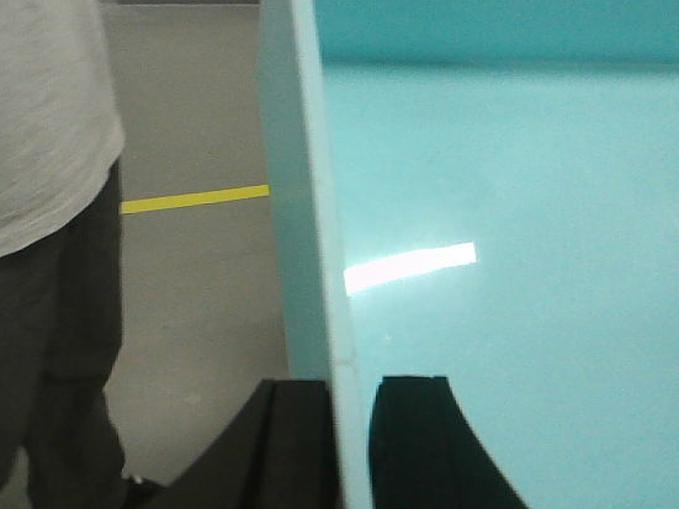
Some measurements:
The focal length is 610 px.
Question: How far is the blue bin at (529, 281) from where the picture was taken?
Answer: Approximately 22.2 cm

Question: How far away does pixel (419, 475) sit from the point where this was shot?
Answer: Approximately 8.5 cm

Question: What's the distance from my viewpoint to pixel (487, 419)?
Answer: Approximately 20.6 cm

